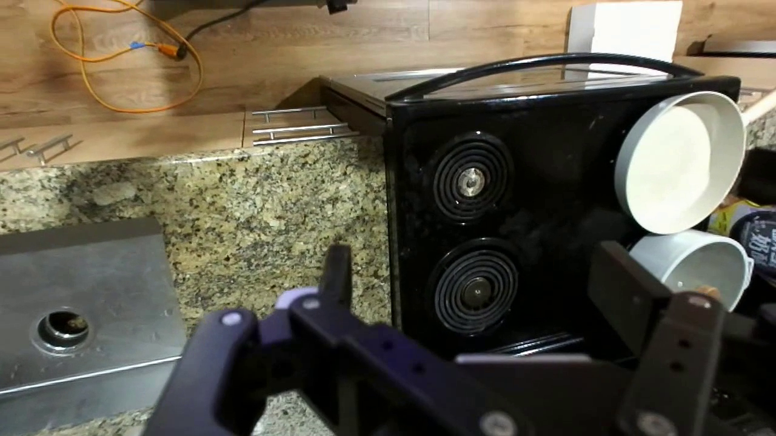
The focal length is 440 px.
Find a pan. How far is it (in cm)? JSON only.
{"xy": [673, 163], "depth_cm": 94.3}
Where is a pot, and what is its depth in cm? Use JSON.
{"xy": [698, 260], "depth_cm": 96.3}
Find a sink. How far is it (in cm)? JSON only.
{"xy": [91, 272], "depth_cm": 90.8}
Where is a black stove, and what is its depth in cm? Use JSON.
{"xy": [545, 163], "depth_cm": 87.5}
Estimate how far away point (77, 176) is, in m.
0.714
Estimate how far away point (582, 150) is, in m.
0.889
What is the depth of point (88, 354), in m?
0.981
